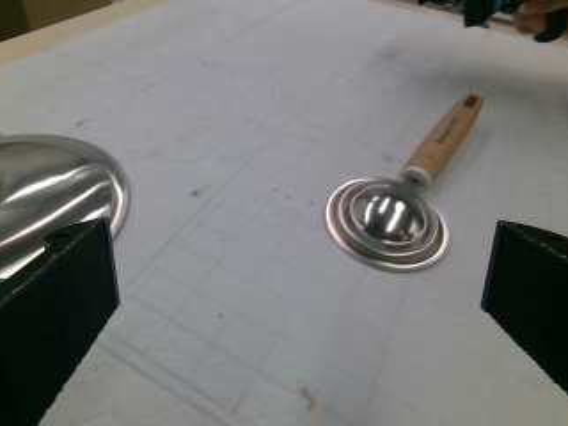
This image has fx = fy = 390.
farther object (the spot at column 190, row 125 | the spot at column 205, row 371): the spot at column 190, row 125
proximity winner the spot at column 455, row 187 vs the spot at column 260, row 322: the spot at column 260, row 322
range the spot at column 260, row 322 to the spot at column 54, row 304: 130 mm
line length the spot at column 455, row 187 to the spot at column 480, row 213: 27 mm
